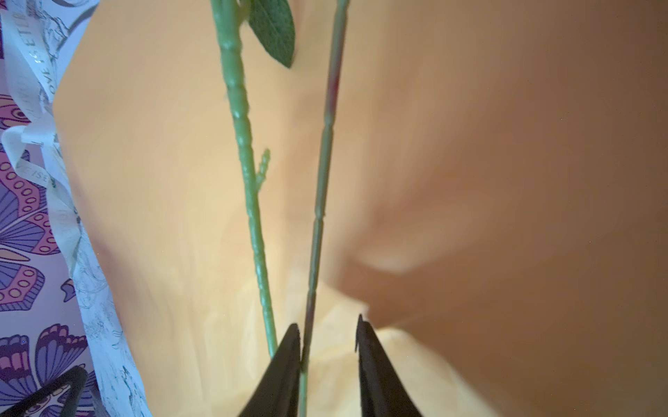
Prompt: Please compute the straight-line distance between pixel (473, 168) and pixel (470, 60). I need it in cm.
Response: 3.0 cm.

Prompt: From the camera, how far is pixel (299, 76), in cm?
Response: 10.3 cm.

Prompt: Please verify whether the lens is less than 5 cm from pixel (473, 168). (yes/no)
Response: No.

